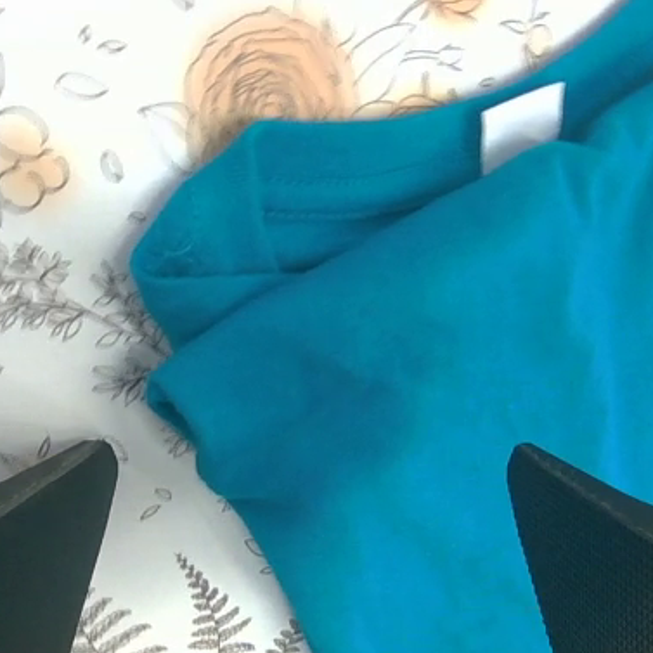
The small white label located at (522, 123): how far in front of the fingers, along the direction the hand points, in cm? 8.0 cm forward.
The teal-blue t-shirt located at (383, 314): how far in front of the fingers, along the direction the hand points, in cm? 2.7 cm forward.
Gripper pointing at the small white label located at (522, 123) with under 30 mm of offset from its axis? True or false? False
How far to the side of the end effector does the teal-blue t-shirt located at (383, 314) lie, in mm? Just about 18 mm right.
